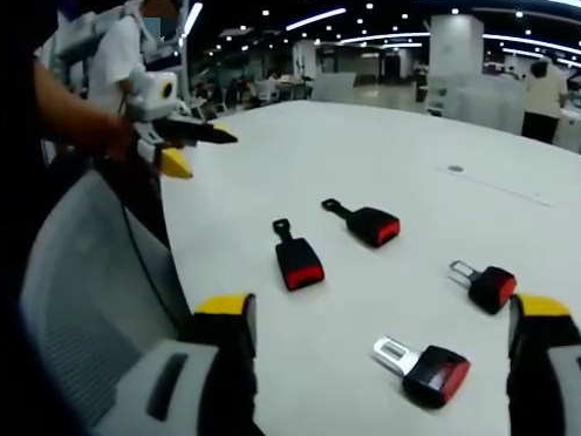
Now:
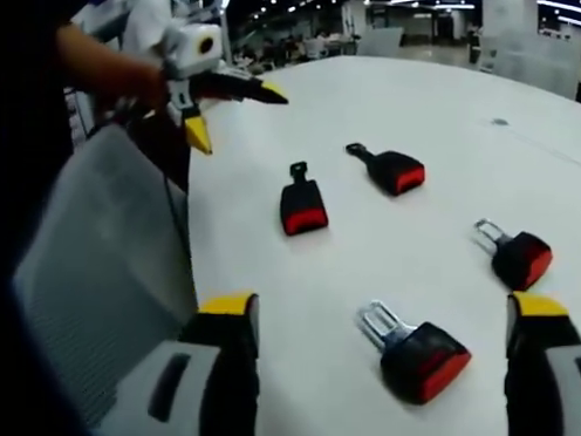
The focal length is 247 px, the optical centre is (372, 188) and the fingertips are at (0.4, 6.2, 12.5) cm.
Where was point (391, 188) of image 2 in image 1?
[373, 241]
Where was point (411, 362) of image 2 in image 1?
[426, 376]
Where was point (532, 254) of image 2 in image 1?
[499, 284]
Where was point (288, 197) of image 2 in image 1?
[283, 256]
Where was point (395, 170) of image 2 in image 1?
[375, 225]
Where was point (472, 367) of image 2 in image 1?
[471, 374]
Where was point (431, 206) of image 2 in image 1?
[409, 254]
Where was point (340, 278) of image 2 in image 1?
[346, 322]
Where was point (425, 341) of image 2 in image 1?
[434, 359]
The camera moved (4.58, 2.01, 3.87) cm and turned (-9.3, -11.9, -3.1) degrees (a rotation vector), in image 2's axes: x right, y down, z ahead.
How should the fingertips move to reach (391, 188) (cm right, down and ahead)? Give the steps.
Same point in image 1: (373, 241)
Lens distortion: small
Corrected for the turn = (373, 241) rotated by (9.3, 11.9, 3.1) degrees = (423, 202)
Parallax in x = 423 − 391 = 32 px
Pixels from centre = 423 − 372 = 51 px
Depth = (focal length × move right − pixels from centre × move ahead) / parallax = (247 × 4.58 − 51 × 3.87) / 32 = (1131.26 − 197.37) / 32 = 933.89 / 32 = 29.2 cm
Right of the camera = (x − centre x) × depth / focal length = (391 − 372) × 29.2 / 247 = 2.2 cm
Down from the camera = (y − centre y) × depth / focal length = (188 − 188) × 29.2 / 247 = 0.0 cm
Offset = (right, down, depth) − fingertips = (2.2, 0.0, 29.2) − (0.4, 6.2, 12.5) = (1.8, -6.2, 16.7) cm
Would the fingertips close on that exact spot? no
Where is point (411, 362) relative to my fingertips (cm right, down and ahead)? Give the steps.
Same point in image 1: (426, 376)
Lens distortion: too large to triangulate
Depth ≈ 12.4 cm
Right of the camera ≈ 2.4 cm
Down from the camera ≈ 10.8 cm
Offset = (right, down, depth) − fingertips = (2.4, 10.8, 12.4) − (0.4, 6.2, 12.5) = (2.0, 4.6, -0.1) cm
Would the fingertips close on that exact spot? no
